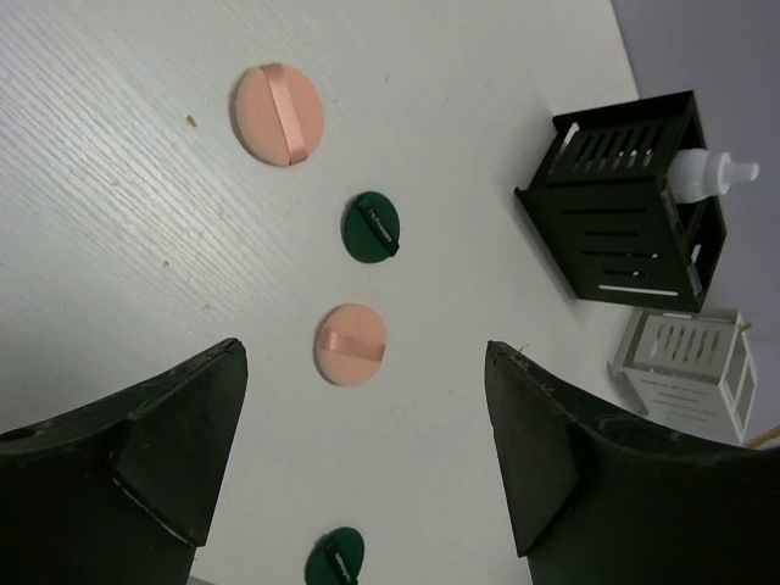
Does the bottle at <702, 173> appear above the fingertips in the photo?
Yes.

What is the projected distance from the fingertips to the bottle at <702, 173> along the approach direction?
Around 23.5 cm.

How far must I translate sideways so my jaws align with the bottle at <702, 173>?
26.0 cm right.

